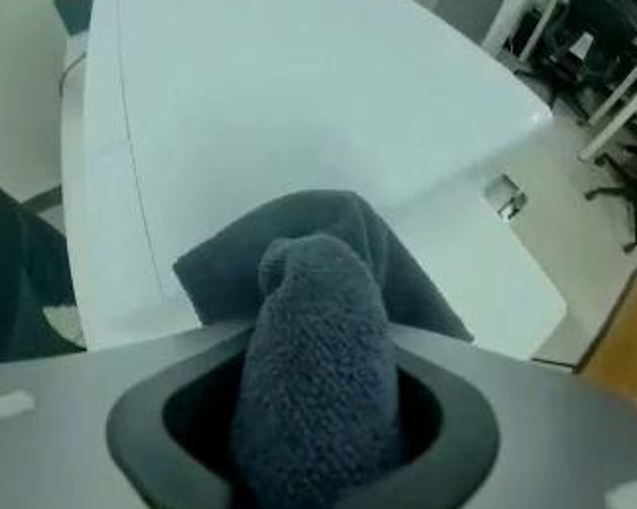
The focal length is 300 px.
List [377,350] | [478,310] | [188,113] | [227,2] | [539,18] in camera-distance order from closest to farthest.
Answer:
1. [377,350]
2. [188,113]
3. [227,2]
4. [478,310]
5. [539,18]

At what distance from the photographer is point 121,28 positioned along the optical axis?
0.529 ft

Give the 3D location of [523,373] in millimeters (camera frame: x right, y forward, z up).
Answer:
(56, 76, -36)

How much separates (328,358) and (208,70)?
0.166 meters

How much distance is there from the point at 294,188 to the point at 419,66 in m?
0.122

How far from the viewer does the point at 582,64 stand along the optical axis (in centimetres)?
113.0

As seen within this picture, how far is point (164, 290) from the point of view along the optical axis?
0.123 m

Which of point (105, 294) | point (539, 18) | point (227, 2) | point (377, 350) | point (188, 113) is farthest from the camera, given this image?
point (539, 18)

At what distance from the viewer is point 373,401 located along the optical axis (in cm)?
7.5

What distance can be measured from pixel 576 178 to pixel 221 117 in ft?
6.591

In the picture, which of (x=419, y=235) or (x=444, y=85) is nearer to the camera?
(x=444, y=85)

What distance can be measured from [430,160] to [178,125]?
12.9cm

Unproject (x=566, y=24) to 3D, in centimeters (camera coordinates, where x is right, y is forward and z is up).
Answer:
(144.0, 105.4, 118.1)

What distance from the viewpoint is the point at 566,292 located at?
46.58 inches

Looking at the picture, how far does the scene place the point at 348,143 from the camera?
0.444 ft

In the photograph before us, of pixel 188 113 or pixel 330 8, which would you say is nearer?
pixel 188 113

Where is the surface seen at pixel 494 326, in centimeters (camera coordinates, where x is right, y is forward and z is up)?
(23.0, 37.6, -10.5)

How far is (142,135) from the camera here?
0.129 metres

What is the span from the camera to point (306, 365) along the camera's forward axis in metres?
0.078

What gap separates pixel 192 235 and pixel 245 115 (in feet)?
0.223

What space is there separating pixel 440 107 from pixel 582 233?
171.3cm

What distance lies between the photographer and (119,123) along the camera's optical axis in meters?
0.130

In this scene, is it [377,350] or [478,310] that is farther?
[478,310]
